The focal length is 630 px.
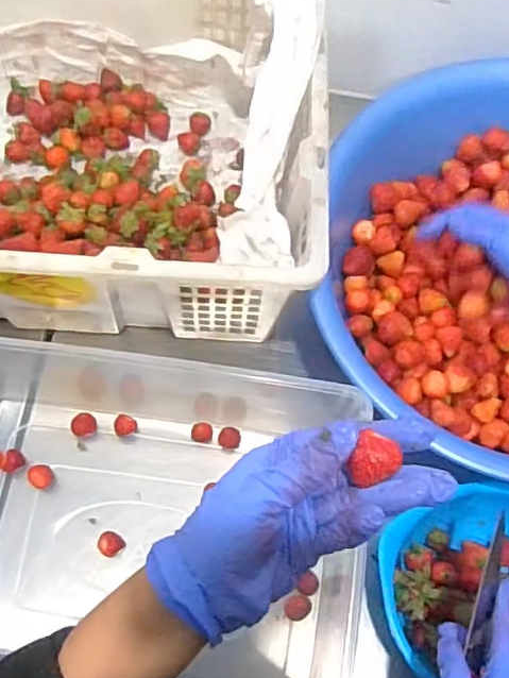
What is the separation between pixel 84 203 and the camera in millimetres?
633

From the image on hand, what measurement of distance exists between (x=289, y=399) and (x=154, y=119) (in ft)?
1.153

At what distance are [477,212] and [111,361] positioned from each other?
1.177 ft

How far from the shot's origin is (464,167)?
27.13 inches

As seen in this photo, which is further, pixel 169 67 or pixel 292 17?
pixel 169 67

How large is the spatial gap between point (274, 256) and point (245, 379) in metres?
0.131

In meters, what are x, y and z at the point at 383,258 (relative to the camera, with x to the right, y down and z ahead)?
(0.123, -0.073, 0.640)

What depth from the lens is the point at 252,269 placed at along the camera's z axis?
513 mm

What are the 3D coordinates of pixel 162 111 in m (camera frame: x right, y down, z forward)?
(-0.102, -0.240, 0.740)

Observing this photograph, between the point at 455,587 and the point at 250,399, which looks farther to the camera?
the point at 250,399

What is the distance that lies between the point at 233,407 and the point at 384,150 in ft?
0.963

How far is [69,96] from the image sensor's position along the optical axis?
72.5 cm

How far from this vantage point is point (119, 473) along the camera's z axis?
58.8 centimetres

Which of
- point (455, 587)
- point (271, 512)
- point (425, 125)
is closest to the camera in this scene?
point (271, 512)

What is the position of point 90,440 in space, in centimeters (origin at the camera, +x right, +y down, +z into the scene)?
(-15.8, 9.8, 59.7)

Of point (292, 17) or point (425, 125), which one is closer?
point (292, 17)

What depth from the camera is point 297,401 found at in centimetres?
59.8

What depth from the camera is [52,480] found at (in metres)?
0.574

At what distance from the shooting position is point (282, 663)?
523 millimetres

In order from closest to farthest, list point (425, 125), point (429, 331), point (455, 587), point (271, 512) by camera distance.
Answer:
point (271, 512) < point (455, 587) < point (429, 331) < point (425, 125)

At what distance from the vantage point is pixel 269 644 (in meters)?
0.532

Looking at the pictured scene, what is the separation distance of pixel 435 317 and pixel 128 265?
297 millimetres

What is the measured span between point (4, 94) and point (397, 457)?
2.195 ft
